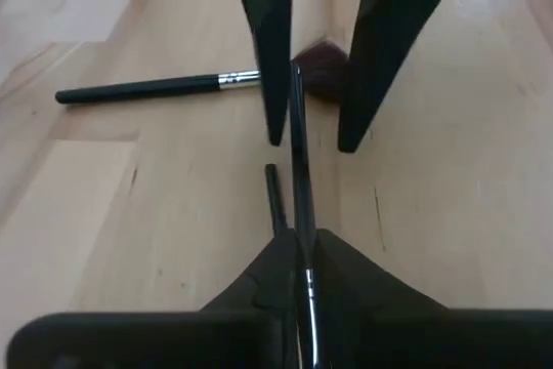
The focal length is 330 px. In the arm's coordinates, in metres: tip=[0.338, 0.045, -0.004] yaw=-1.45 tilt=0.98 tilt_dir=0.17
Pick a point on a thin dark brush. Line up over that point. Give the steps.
Thin dark brush: at (301, 185)
Going straight down, the gripper lands at: (306, 254)
Offset right in the picture ≈ -0.001 m
Offset up in the picture ≈ 0.026 m
Picture right, in the arm's axes = (cos(yaw), sin(yaw)) = (cos(-1.45), sin(-1.45)) = (0.121, -0.993)
Picture up, in the arm's axes = (-sin(yaw), cos(yaw)) = (0.993, 0.121)
Move = offset right · picture right + offset up · picture up = -0.001 · (0.121, -0.993) + 0.026 · (0.993, 0.121) = (0.026, 0.004) m
New position = tip + move = (0.338, 0.045) + (0.026, 0.004) = (0.364, 0.049) m
Distance to move = √(0.026² + 0.004²) = 0.026 m
Lined up to begin with (within 0.02 m)? 0.026 ≥ 0.02, so no
